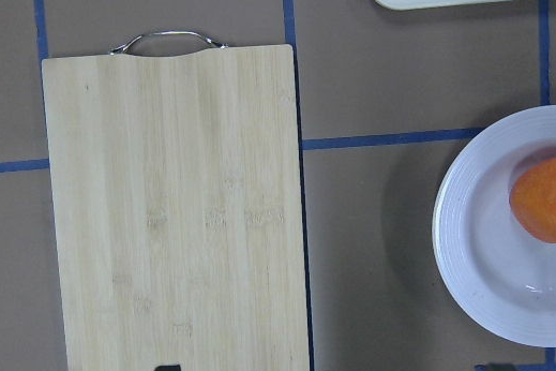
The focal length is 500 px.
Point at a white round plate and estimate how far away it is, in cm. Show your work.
Location: (537, 293)
Endpoints: (531, 108), (531, 344)
Span in pixels = 344 - 108 = 236 px
Physical span ~ 21.8 cm
Depth = focal length * physical span / span in pixels = 500 * 21.8 / 236 = 46.2 cm
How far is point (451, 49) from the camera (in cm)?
47.2
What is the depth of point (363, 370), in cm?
50.2
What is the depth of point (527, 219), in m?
0.439
